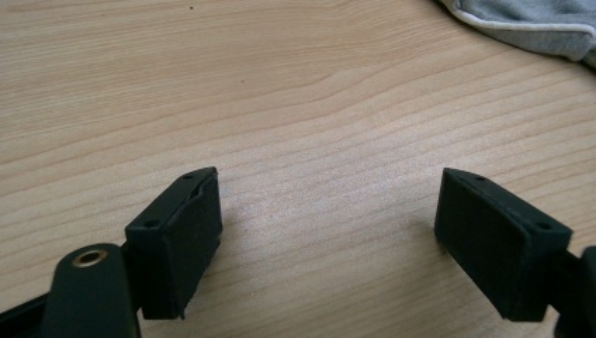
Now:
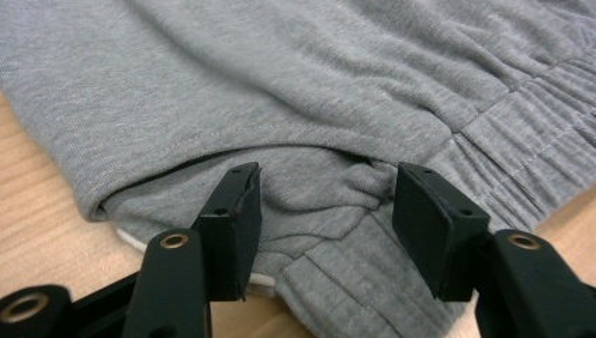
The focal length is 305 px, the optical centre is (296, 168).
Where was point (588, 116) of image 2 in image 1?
out of view
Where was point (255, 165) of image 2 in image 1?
on the gripper
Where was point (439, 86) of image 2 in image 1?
out of view
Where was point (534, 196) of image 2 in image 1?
out of view
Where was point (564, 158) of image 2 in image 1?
out of view
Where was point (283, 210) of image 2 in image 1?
moved
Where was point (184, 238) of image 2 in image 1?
on the gripper
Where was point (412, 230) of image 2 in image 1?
on the gripper
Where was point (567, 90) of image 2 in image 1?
out of view
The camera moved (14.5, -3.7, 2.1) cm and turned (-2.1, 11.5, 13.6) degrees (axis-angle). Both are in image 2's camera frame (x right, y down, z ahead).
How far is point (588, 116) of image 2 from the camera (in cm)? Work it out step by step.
Same point in image 1: out of view, so can't triangulate
Estimated depth: about 11.9 cm
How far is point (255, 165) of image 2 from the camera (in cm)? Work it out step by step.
Same point in image 1: it moves with the camera, so can't triangulate
Estimated depth: about 9.2 cm
